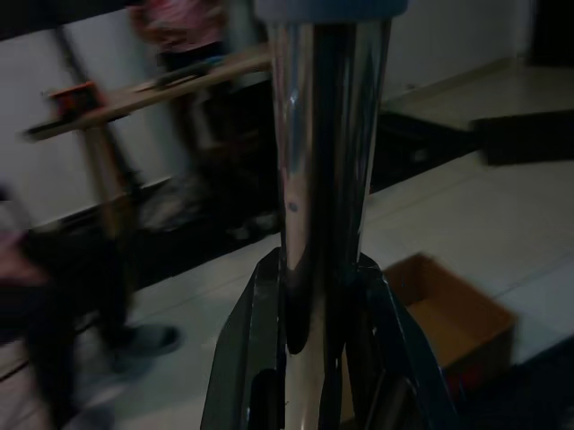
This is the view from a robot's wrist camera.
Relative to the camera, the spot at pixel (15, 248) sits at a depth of 87.7 cm.
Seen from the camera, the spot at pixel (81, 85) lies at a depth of 104.4 cm.
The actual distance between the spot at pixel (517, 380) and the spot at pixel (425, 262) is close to 32.4 cm.
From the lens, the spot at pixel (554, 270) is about 100.3 cm away.
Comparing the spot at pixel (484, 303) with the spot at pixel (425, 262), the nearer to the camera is the spot at pixel (484, 303).
